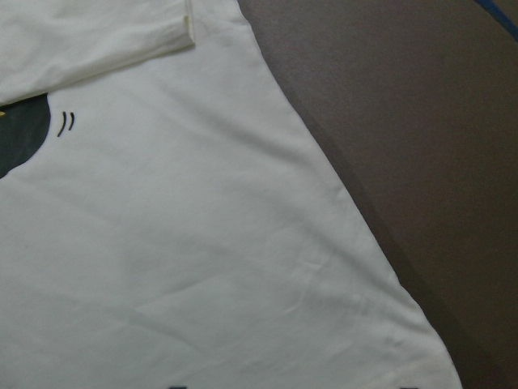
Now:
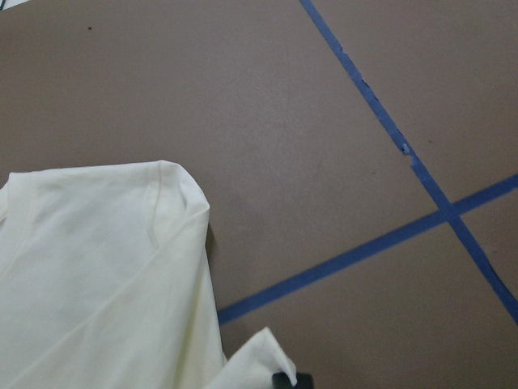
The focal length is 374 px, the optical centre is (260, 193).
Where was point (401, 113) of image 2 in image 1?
out of view
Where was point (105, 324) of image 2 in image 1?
out of view
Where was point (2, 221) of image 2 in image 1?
out of view
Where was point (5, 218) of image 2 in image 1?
out of view
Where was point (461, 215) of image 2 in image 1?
out of view
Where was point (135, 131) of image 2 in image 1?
out of view
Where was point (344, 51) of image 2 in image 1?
out of view
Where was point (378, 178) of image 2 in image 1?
out of view
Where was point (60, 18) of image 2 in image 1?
out of view
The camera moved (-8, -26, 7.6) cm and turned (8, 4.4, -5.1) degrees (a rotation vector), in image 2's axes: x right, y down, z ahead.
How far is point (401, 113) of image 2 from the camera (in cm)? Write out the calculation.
Match in image 1: out of view, so can't triangulate
Depth ≈ 31.8 cm
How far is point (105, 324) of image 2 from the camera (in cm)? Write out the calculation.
Match in image 1: out of view, so can't triangulate
Depth ≈ 25.8 cm
